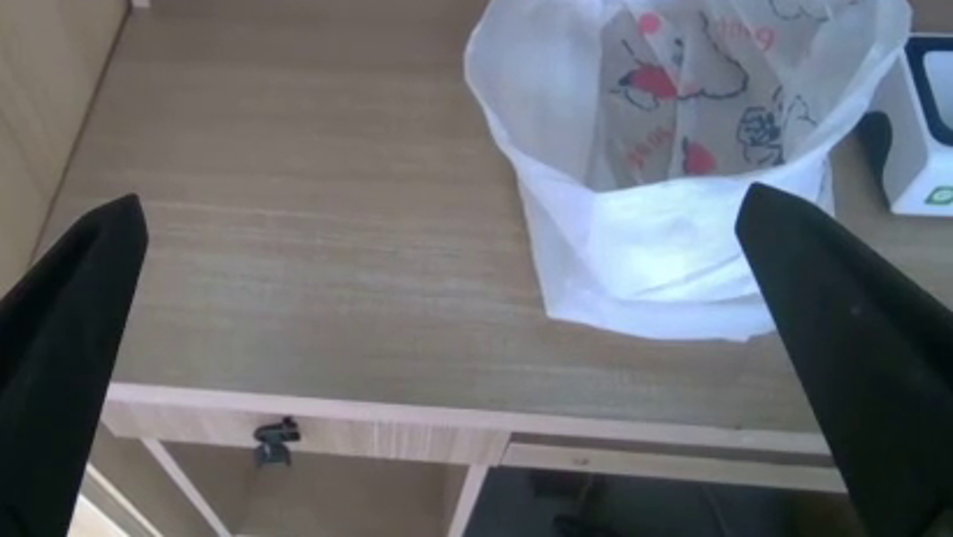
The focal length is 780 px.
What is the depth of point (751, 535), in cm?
105.1
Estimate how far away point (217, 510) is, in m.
0.849
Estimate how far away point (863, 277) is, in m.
0.100
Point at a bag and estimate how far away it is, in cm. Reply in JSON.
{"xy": [684, 47], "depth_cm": 58.0}
